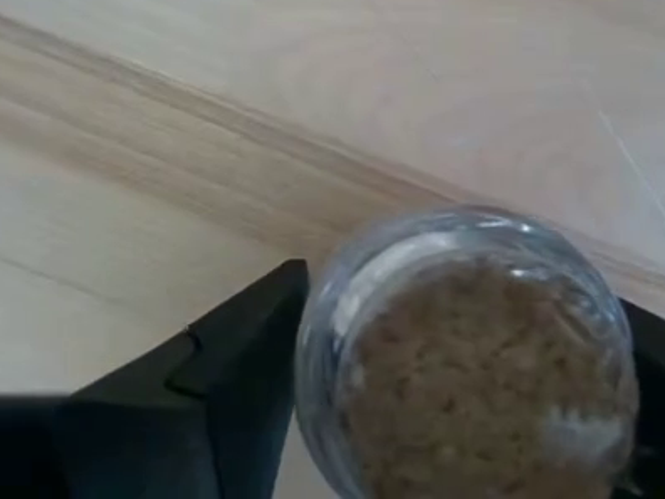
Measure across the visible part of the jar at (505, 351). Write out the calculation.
Physical span ≈ 4.4 cm
Opposite edges: (295, 354), (629, 350)
Span in pixels = √((629 - 295)² + (354 - 350)²) = 334 px
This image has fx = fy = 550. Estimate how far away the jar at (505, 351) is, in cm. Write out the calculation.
Distance = focal length × physical span / span in pixels = 550 × 4.4 / 334 = 7.2 cm
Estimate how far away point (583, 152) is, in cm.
11.5
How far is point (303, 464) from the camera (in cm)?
11.1
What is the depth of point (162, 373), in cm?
6.3
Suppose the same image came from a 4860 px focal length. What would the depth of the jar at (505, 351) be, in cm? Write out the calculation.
Distance = focal length × physical span / span in pixels = 4860 × 4.4 / 334 = 64.0 cm
